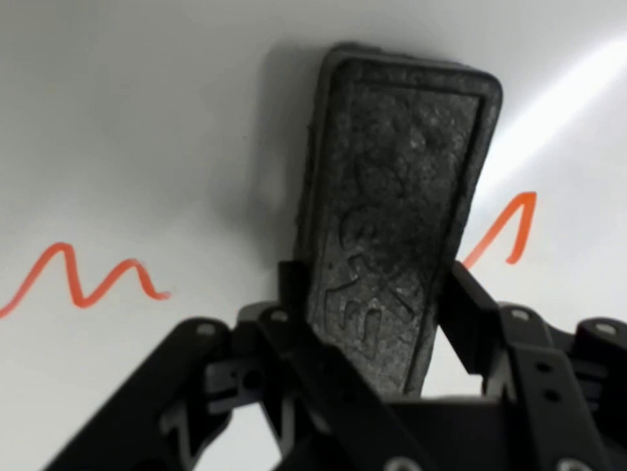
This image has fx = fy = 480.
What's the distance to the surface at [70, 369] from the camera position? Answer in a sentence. Measured from the camera, the surface at [70, 369] is 19.6cm away.
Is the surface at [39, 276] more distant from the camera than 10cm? Yes.
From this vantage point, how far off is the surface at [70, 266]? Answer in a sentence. The estimated depth of the surface at [70, 266] from the camera is 17.8cm.
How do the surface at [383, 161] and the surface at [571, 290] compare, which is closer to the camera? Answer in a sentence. For the surface at [383, 161] versus the surface at [571, 290], closer to the camera is the surface at [383, 161].
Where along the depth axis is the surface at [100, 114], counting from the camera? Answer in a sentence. The camera is separated from the surface at [100, 114] by 15.9cm.
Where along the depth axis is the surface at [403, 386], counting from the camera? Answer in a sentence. The camera is separated from the surface at [403, 386] by 16.8cm.
